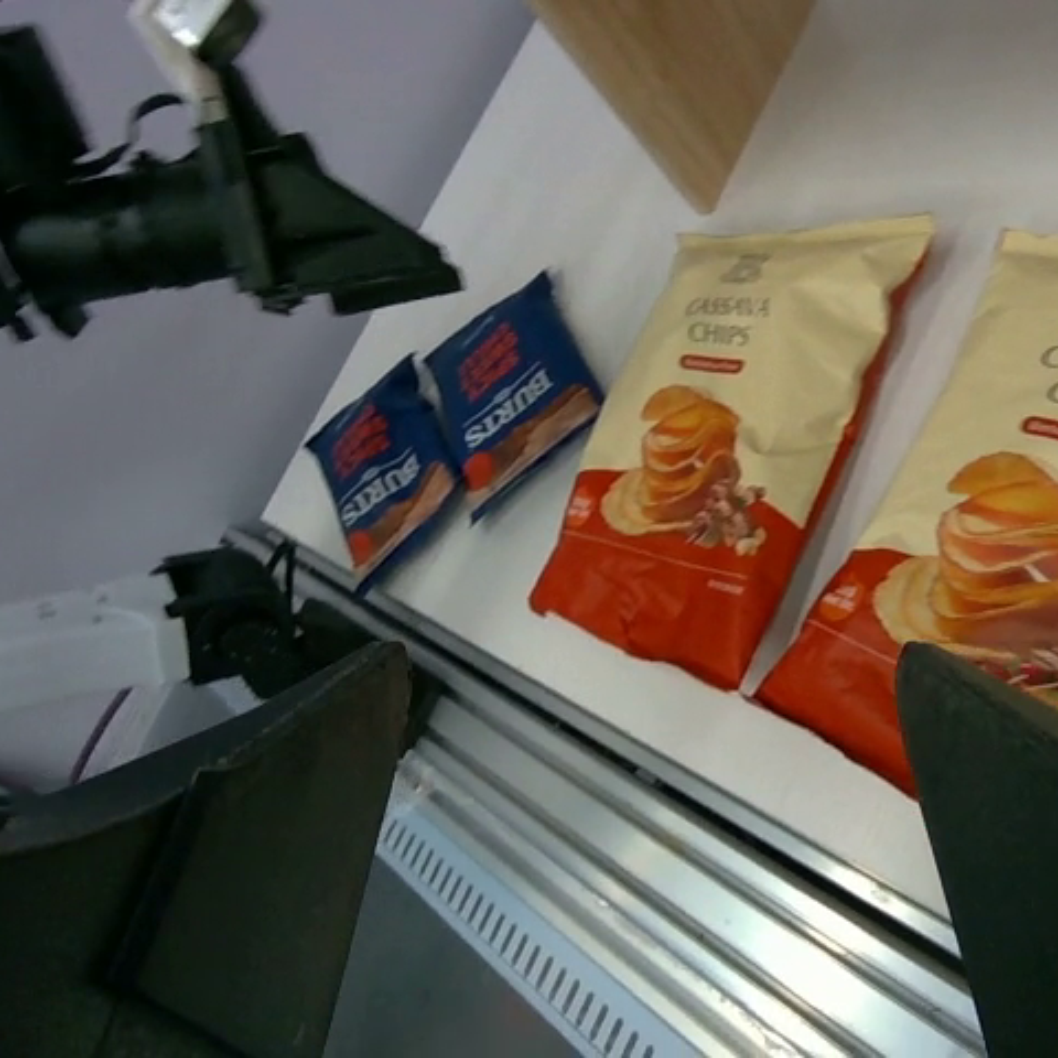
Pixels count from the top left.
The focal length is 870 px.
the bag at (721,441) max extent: 27.0 centimetres
